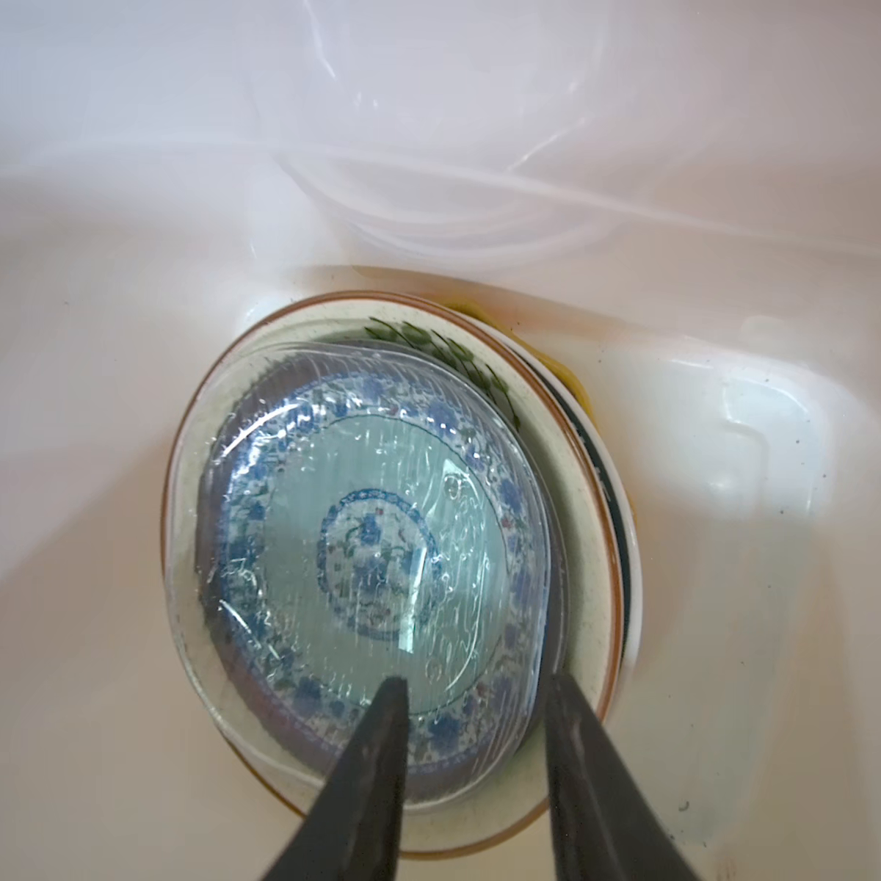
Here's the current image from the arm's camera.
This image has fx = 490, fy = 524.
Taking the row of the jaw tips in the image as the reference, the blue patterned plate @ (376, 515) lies above it.
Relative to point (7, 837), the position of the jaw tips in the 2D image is higher.
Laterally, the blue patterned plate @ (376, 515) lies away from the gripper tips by 32 millimetres left.
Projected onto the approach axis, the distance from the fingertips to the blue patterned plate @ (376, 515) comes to 71 millimetres.
